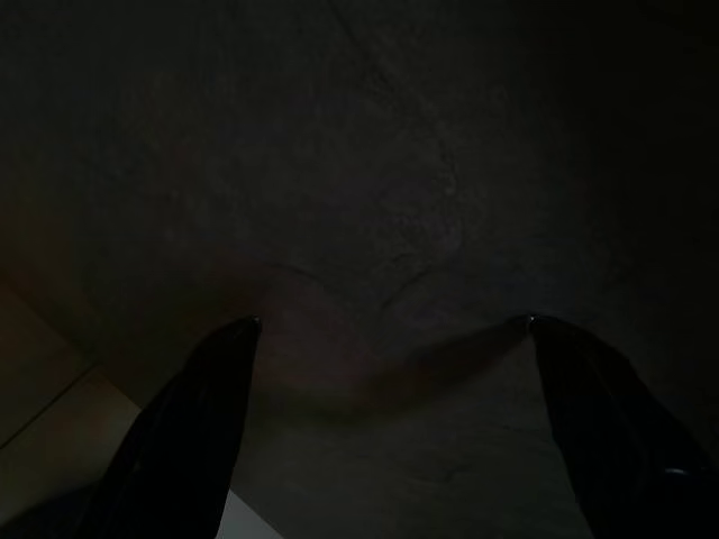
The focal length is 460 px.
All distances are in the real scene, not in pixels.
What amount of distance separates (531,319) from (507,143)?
4.7cm

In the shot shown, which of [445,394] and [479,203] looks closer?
[479,203]

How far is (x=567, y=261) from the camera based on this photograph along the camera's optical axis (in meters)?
0.10

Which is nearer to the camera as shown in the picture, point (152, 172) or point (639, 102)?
point (639, 102)

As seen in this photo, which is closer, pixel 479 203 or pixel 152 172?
pixel 479 203

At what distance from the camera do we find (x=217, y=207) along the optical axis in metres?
0.15

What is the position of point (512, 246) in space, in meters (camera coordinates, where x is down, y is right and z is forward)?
(-0.004, 0.035, 0.103)

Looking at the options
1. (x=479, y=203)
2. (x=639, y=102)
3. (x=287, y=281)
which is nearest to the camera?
(x=639, y=102)

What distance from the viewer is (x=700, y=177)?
7.6cm

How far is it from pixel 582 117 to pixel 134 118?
0.411ft

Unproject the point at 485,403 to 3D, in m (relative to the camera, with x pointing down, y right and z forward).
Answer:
(0.045, 0.040, 0.145)

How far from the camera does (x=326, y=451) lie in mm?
242

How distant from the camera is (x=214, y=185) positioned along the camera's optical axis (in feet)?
0.46

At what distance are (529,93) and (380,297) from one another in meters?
0.07

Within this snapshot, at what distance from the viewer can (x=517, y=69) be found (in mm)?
76

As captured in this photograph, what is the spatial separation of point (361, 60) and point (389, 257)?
4.9 cm

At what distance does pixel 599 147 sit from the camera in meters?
0.08

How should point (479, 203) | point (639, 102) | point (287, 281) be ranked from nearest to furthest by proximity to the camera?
point (639, 102)
point (479, 203)
point (287, 281)

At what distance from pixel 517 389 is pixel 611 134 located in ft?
0.27

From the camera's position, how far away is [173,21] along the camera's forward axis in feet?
0.35

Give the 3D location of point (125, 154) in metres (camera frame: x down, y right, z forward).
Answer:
(-0.037, -0.081, 0.158)

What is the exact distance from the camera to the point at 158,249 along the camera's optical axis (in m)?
0.19

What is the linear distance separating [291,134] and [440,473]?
153mm
